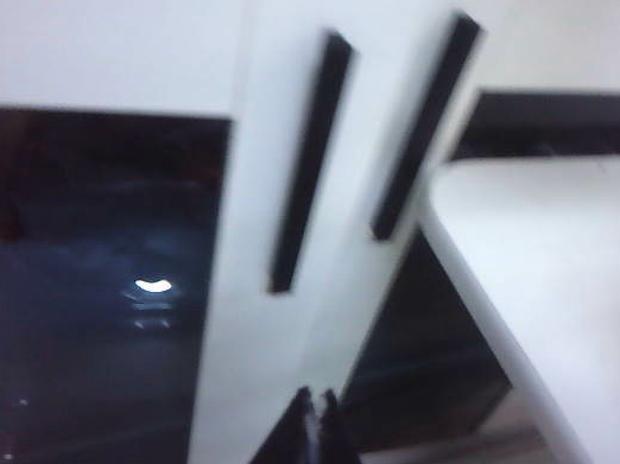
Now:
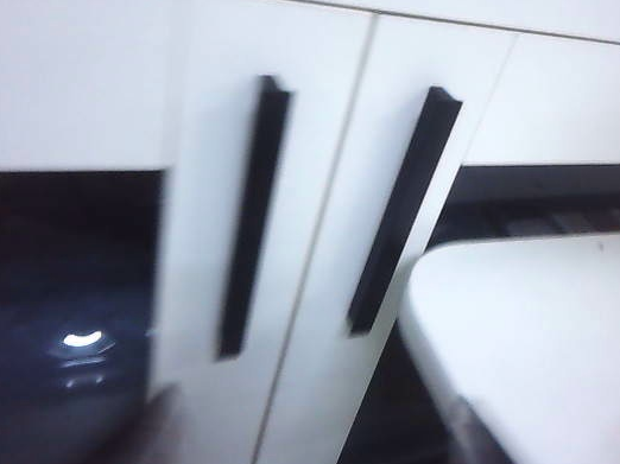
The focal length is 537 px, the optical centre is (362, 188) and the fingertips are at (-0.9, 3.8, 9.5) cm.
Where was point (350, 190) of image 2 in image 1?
[381, 111]
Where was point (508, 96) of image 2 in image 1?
[525, 24]
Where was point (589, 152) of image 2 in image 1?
[594, 79]
